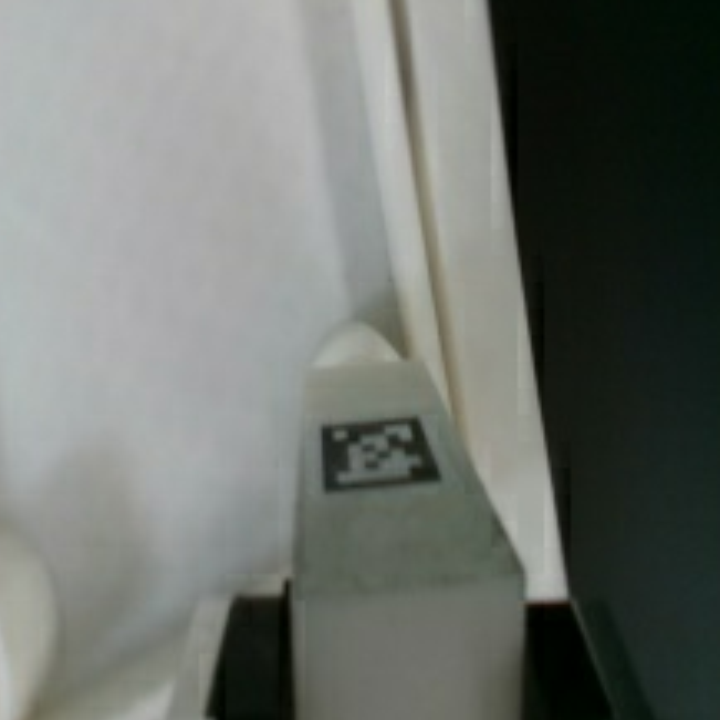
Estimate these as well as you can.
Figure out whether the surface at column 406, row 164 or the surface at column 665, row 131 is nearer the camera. surface at column 406, row 164
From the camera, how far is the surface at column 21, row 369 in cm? 16.3
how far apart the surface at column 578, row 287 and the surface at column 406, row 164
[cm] 7.0
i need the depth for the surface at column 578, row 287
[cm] 17.3
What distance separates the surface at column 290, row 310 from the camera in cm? 16.7
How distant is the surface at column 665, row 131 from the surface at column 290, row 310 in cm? 12.8
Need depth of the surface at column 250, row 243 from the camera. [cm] 16.5
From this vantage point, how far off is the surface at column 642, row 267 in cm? 17.4
